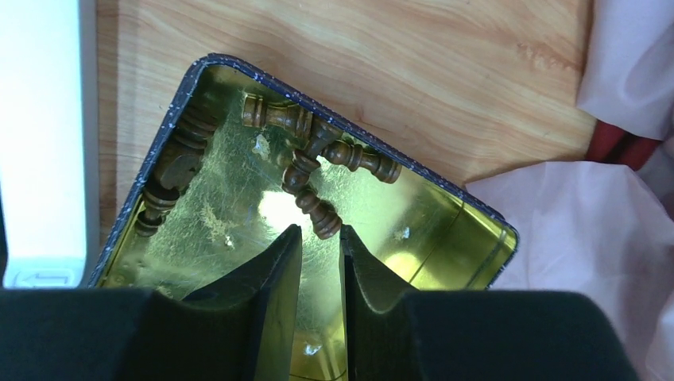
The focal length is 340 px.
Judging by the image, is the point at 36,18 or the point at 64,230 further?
the point at 64,230

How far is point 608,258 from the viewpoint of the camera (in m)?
0.23

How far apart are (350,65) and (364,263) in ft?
0.36

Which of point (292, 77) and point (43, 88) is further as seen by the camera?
point (292, 77)

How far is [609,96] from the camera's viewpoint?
0.20 metres

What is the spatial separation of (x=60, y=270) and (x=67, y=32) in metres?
0.10

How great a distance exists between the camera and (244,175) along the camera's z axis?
6.92 inches

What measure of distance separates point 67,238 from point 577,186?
0.937 feet

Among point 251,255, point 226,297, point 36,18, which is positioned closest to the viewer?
point 226,297

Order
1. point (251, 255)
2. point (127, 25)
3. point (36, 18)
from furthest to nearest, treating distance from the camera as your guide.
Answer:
1. point (251, 255)
2. point (127, 25)
3. point (36, 18)

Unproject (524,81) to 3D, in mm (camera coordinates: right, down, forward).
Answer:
(112, -63, 198)

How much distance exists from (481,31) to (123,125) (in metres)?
0.19

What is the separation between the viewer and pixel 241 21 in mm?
152

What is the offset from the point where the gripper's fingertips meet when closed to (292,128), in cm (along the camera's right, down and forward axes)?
(-1.3, -4.7, 0.5)

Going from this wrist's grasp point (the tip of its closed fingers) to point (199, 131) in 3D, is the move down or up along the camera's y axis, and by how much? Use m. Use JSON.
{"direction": "up", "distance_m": 0.044}

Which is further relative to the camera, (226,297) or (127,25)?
(127,25)

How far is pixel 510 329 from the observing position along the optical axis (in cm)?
3.1

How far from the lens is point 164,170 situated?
0.488ft

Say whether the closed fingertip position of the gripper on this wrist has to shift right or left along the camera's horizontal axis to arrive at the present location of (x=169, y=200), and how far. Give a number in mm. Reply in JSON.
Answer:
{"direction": "left", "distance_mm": 70}

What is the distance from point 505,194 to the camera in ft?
0.69

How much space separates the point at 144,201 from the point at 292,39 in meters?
0.10

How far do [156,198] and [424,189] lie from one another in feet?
0.47

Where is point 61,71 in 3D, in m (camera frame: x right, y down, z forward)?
(-0.102, -0.044, 0.127)

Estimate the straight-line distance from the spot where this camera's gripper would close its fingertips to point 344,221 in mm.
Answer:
54

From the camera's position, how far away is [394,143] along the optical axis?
0.633 feet

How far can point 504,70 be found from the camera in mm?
193

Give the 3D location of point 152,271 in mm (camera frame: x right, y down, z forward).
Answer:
(-98, 45, 184)
